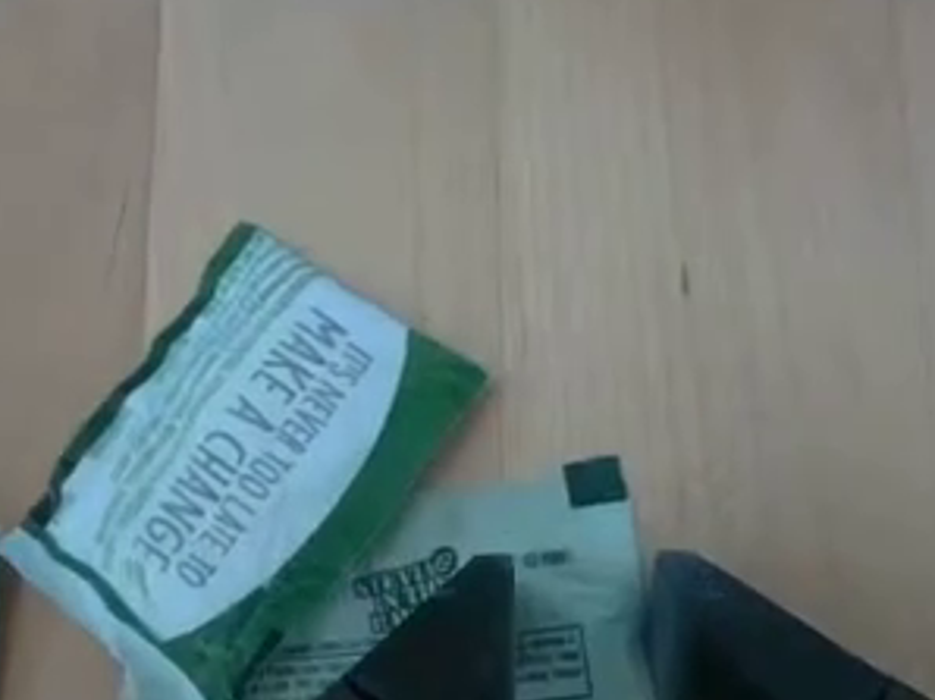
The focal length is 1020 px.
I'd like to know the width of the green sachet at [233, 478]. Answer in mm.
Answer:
47 mm
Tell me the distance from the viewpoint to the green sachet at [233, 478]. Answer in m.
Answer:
0.107 m
